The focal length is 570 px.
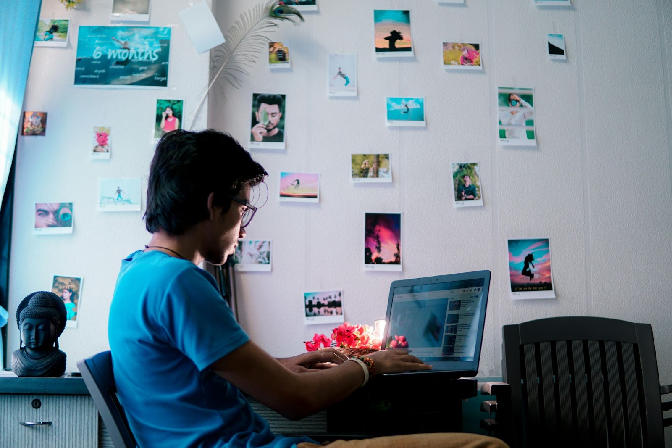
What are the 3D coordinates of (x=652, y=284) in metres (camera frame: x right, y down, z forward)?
(1.35, 0.26, 2.41)

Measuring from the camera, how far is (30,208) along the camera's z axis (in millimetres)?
2305

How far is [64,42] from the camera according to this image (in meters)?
2.38

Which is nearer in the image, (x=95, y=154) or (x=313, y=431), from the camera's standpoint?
(x=313, y=431)

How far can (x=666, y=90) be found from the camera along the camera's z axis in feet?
8.32

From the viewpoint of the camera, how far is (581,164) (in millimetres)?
2482

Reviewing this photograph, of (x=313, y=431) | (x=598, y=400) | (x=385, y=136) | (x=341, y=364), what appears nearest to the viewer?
(x=341, y=364)

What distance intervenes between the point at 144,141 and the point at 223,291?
0.70 m

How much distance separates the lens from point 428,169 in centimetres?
245

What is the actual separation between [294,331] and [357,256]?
1.34ft

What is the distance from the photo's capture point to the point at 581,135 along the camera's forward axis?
2498mm

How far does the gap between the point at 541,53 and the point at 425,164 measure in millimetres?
736

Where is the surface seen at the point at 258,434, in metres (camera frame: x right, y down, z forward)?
(-0.14, 0.38, 1.03)

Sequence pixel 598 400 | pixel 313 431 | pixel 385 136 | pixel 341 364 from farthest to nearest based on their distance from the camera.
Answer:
pixel 385 136 > pixel 598 400 > pixel 313 431 > pixel 341 364

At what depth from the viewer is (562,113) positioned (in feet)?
8.23

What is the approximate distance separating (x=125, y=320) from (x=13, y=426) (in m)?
0.80

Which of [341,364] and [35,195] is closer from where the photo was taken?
[341,364]

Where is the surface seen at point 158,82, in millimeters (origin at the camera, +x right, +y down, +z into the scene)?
(-738, -588, 2352)

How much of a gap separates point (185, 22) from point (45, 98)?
668 millimetres

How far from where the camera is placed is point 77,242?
228cm

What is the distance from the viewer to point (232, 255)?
2.38 meters

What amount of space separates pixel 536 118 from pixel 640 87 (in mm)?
502

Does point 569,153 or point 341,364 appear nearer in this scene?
point 341,364
